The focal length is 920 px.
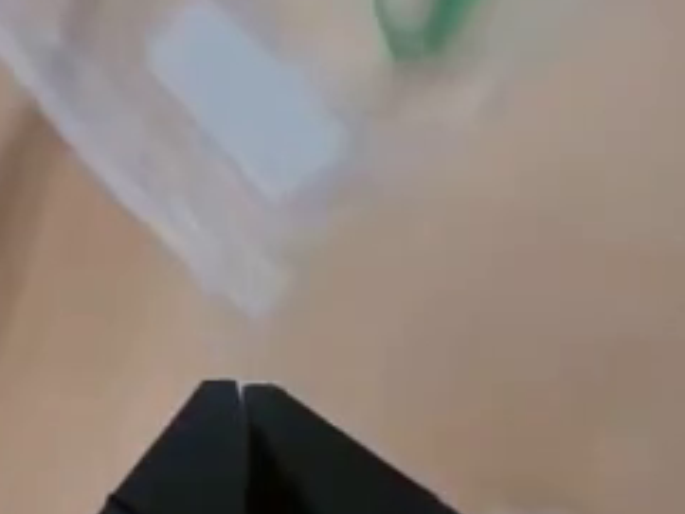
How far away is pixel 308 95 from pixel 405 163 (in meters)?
0.024

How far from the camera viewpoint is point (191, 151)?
190 mm

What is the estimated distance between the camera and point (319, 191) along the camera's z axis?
0.616 ft

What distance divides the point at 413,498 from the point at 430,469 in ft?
0.364

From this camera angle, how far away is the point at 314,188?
0.616ft

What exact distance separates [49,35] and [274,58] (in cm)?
5.0

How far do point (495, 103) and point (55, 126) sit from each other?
91 millimetres

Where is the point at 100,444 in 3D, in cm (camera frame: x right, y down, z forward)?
(-5.1, 4.0, 19.1)

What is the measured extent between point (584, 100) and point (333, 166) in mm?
48

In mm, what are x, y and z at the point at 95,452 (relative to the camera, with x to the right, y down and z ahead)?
(-53, 42, 191)

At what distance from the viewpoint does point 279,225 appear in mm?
188

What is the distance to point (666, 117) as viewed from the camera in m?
0.183

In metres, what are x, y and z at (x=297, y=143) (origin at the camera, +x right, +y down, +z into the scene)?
(-0.010, -0.023, 0.188)

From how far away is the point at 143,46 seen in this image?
191 millimetres

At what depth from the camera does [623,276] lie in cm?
18.3

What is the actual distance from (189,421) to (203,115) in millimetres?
111

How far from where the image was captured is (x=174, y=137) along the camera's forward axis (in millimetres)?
191

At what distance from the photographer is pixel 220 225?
0.189 m
